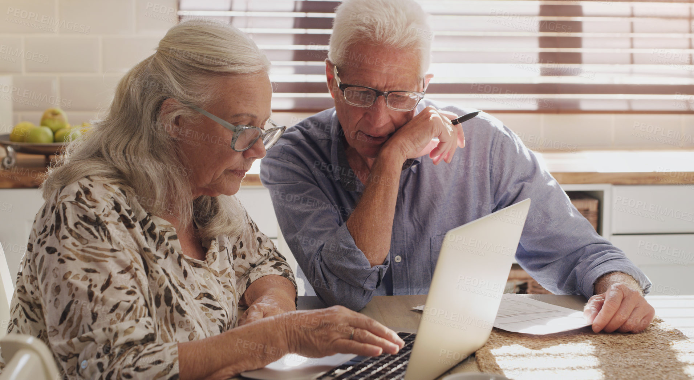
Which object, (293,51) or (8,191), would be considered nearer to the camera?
(8,191)

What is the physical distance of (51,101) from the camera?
104 inches

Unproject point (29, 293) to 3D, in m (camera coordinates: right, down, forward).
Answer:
(-0.52, 0.17, 0.91)

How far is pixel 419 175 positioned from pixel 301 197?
35 cm

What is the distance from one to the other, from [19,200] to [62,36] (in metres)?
0.94

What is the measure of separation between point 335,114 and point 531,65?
169 centimetres

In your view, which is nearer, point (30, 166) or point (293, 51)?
point (30, 166)

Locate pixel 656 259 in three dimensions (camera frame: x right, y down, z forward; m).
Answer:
(1.26, 0.28, 2.25)

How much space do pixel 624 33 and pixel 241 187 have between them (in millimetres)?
2128

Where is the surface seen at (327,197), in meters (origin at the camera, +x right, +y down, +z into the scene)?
(-0.05, 0.02, 1.42)

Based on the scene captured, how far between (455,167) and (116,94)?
882 mm

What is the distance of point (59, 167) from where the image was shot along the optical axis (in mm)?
973

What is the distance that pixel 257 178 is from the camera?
6.93ft

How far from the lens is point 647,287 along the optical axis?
119cm

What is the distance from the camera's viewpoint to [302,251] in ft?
4.12

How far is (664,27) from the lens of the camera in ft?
9.37

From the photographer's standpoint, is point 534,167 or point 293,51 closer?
point 534,167

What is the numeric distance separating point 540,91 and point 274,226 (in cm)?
157

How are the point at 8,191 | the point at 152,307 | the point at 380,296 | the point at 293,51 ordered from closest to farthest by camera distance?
the point at 152,307
the point at 380,296
the point at 8,191
the point at 293,51

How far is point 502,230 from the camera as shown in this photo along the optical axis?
0.82 m

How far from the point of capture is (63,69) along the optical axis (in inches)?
103

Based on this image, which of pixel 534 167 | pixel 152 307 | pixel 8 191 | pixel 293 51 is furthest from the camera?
pixel 293 51

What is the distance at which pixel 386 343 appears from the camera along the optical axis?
30.3 inches
